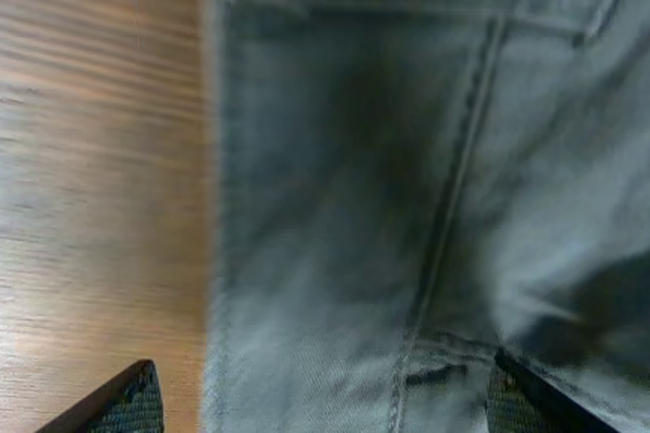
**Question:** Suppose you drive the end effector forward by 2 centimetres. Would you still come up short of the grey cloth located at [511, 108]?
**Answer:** no

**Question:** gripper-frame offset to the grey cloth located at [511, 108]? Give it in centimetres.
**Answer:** right 3.1, up 5.2 and forward 0.9

